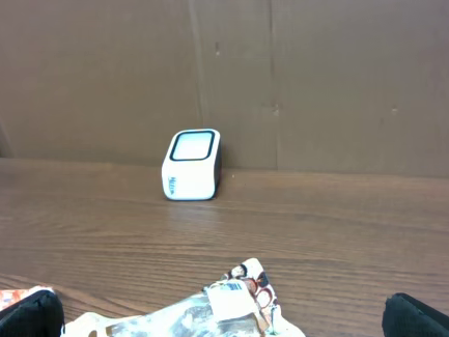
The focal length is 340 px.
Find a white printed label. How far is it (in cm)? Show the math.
Location: (231, 300)
Edge pixels: (210, 306), (250, 294)
Size in the image = √((250 - 210)² + (306 - 294)²) = 42 px
True size ≈ 3.8 cm
Distance = focal length · true size / size in the image = 340 · 3.8 / 42 = 30.8 cm
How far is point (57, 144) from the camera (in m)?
0.88
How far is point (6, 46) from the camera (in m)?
0.80
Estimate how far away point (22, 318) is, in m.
0.08
